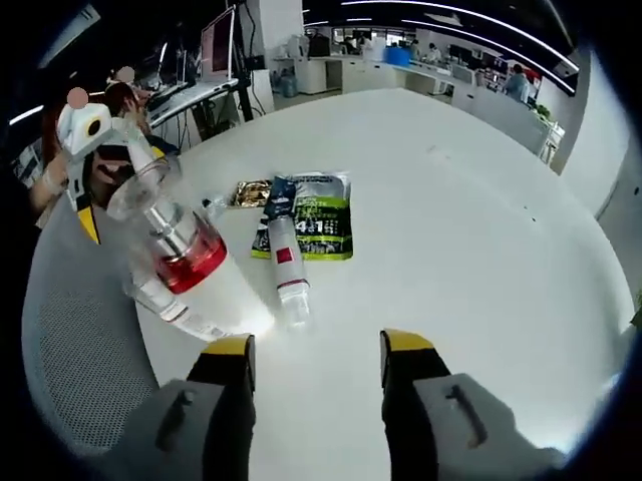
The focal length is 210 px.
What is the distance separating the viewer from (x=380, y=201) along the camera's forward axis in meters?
0.28

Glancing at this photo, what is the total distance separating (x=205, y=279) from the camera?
0.290 ft

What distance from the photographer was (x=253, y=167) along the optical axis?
34.8 centimetres

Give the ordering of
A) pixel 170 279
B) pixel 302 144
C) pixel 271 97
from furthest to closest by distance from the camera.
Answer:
pixel 271 97
pixel 302 144
pixel 170 279

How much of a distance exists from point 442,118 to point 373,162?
1.427ft

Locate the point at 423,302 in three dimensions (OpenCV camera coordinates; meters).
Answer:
(0.105, 0.063, 0.187)

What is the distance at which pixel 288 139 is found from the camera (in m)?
0.41

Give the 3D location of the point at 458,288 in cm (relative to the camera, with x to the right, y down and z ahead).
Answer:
(15.3, 5.3, 19.0)

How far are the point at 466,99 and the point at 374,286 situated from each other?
216.4 centimetres

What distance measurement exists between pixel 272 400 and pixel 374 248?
0.19 m

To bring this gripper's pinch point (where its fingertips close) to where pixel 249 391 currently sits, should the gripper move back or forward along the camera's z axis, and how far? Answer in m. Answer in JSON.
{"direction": "back", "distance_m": 0.058}

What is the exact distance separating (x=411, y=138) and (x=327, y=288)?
1.280 ft

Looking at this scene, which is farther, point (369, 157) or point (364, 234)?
point (369, 157)

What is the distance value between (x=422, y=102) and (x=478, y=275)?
0.74m

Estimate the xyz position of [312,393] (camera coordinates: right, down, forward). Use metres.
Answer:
(-0.006, 0.129, 0.143)

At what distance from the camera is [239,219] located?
27.0cm

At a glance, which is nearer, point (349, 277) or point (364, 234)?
point (349, 277)

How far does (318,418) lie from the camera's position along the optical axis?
128 mm

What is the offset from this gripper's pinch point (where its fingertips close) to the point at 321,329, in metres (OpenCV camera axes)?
(-0.009, 0.026, 0.052)

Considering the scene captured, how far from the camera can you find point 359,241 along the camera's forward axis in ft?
0.78

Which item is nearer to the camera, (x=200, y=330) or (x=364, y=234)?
(x=200, y=330)

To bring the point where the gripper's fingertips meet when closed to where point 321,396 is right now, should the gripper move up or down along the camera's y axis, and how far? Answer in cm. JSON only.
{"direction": "down", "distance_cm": 7.6}

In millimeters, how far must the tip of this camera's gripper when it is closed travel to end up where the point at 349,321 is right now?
60

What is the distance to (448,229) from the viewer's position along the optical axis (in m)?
0.24

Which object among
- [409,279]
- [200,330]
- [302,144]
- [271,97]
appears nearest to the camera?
[200,330]

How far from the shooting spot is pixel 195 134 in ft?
4.58

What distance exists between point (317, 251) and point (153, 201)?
0.18 m
